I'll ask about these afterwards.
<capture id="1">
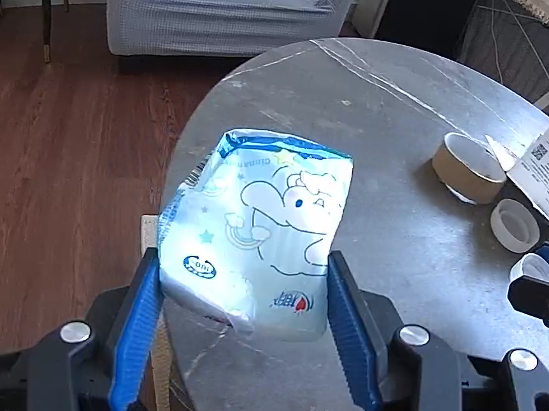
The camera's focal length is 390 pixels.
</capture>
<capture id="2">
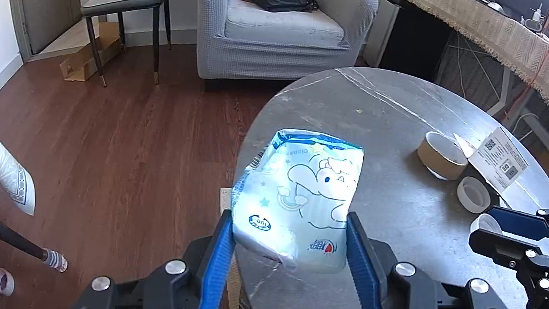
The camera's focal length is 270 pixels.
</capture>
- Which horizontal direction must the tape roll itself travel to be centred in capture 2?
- left
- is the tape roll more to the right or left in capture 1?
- right
